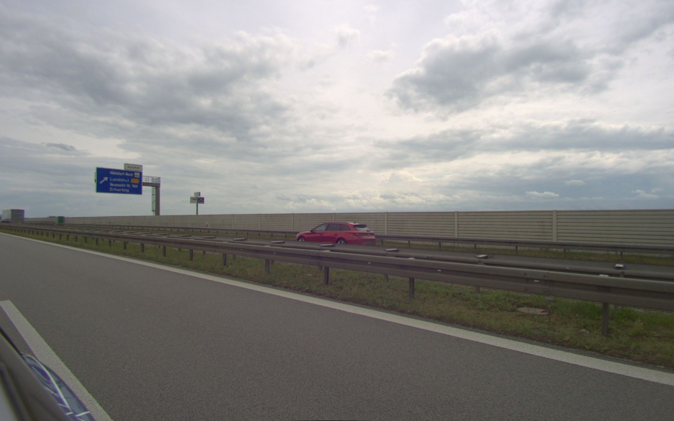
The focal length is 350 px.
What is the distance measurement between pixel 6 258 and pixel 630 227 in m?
25.5

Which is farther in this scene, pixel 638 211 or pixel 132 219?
pixel 132 219

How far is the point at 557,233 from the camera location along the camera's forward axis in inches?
676

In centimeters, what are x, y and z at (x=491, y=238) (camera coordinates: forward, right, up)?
(1926, 881, -154)

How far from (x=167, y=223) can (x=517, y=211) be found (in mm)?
44699

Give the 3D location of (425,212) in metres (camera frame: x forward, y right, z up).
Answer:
(22.01, 5.89, -0.19)

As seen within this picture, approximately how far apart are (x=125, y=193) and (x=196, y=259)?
157ft

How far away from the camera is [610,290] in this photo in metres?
3.95

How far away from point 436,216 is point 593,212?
7.81 m

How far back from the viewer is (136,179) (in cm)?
5292

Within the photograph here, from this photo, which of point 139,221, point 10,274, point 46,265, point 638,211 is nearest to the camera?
point 10,274

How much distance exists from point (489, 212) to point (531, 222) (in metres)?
2.14

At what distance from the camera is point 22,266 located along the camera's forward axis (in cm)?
1083

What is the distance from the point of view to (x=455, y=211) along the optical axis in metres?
20.6

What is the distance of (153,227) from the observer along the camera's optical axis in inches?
2048

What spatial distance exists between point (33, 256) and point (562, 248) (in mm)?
21920

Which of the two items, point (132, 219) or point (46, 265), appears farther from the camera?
point (132, 219)

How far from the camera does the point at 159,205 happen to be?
54964 millimetres

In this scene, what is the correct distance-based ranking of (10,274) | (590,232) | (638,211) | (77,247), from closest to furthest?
(10,274)
(638,211)
(590,232)
(77,247)

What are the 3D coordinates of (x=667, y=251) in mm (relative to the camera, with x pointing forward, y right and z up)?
(13260, 12697, -1543)

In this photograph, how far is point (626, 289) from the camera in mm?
3927

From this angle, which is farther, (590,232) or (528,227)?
(528,227)

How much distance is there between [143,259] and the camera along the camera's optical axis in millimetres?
12167
